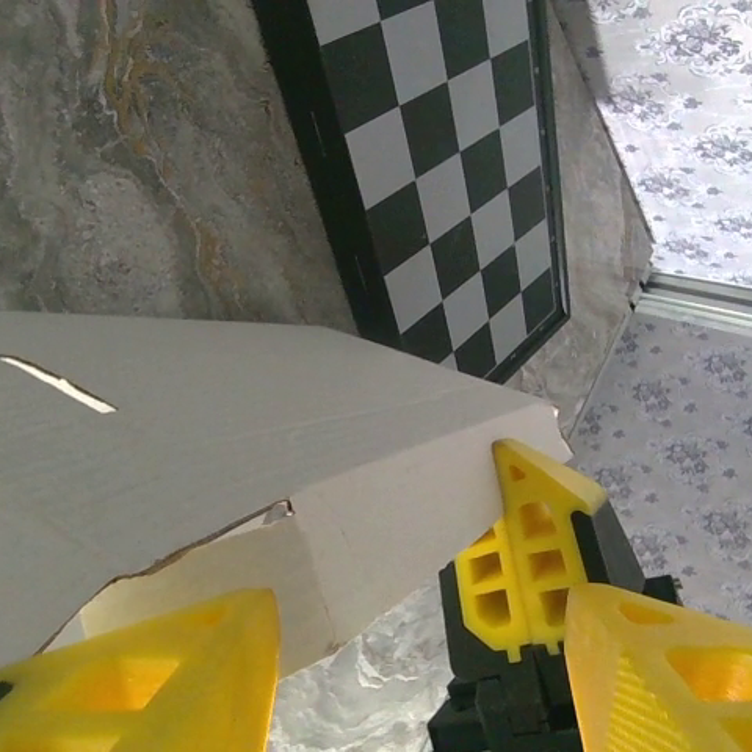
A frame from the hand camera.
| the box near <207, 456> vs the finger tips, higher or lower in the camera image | Higher. |
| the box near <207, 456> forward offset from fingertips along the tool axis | 0.05 meters. |
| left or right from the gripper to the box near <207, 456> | Left. |
